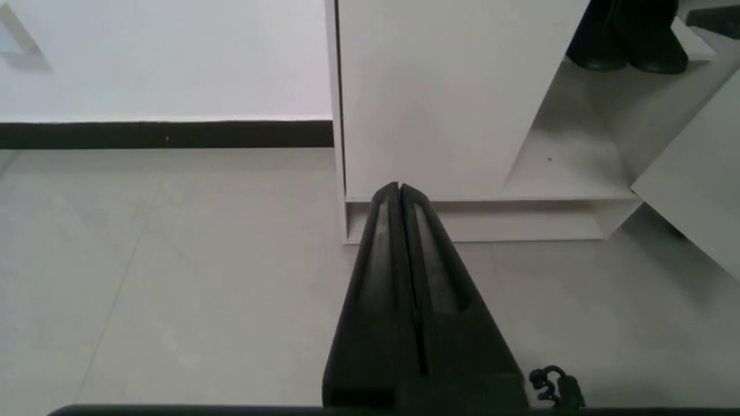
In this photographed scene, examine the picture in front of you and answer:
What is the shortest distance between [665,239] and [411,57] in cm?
57.7

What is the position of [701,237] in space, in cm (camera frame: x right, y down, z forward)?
(41.1, 2.8, 45.4)

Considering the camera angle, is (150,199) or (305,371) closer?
(305,371)

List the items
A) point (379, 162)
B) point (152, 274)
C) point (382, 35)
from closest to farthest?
point (382, 35) → point (379, 162) → point (152, 274)

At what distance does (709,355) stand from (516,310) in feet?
0.881

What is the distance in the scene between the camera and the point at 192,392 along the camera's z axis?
0.469 meters

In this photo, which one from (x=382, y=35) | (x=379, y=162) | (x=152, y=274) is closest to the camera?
(x=382, y=35)

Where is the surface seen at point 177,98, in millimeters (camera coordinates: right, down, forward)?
(-317, -195, 628)

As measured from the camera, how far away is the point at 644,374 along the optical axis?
50.0cm

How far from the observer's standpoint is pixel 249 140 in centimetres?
69.3

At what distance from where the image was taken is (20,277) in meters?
0.554

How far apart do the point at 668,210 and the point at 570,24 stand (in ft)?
0.998

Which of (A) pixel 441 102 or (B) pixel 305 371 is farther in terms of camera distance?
(B) pixel 305 371

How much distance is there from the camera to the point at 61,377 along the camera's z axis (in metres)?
0.476

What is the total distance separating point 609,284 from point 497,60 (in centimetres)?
42.6

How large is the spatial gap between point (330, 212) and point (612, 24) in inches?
17.82

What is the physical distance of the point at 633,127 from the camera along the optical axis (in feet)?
1.711

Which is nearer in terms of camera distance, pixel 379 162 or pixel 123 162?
pixel 379 162

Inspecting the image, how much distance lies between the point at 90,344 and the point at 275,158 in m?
0.395

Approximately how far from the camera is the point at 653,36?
39.9 cm

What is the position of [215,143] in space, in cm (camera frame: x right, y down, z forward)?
(-27.9, -13.1, 69.4)

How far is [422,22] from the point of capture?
31.9cm

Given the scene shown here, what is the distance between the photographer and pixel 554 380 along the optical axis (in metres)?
0.496
